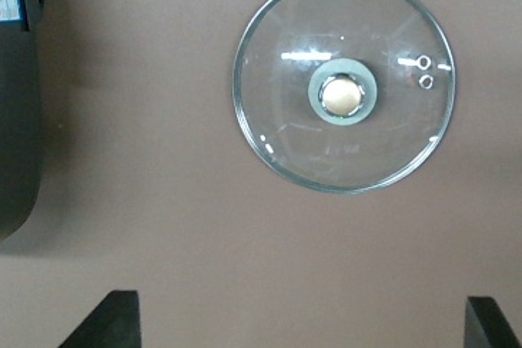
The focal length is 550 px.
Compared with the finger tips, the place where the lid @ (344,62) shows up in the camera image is higher.
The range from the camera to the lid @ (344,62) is 567 mm.
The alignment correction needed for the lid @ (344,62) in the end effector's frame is 16 mm right and 83 mm up.
